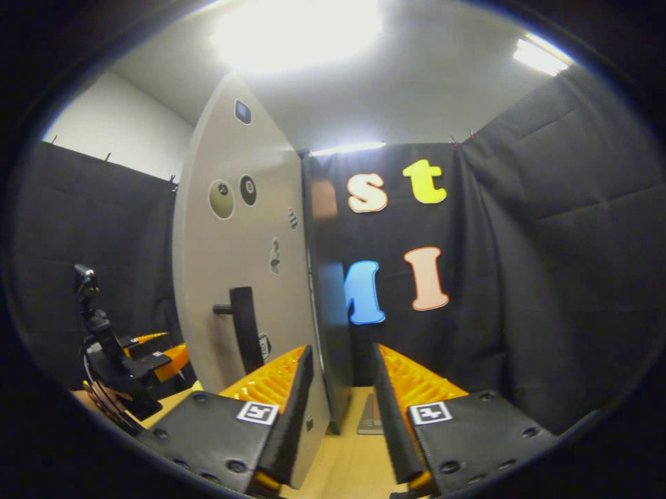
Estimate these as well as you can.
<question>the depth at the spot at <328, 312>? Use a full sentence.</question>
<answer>The spot at <328, 312> has a depth from the camera of 517 millimetres.</answer>
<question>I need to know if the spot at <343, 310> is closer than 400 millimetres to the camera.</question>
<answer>No.</answer>
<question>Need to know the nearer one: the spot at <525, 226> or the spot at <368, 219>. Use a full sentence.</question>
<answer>Between the spot at <525, 226> and the spot at <368, 219>, the lens is nearest to the spot at <525, 226>.</answer>
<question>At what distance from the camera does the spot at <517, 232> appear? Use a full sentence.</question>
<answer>The scene depth at the spot at <517, 232> is 666 millimetres.</answer>
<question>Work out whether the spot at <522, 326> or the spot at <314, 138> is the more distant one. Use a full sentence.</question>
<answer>Out of the spot at <522, 326> and the spot at <314, 138>, the one further from the camera is the spot at <314, 138>.</answer>
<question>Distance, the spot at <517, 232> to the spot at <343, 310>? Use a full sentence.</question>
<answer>The spot at <343, 310> lies at a distance from the spot at <517, 232> of about 769 millimetres.</answer>
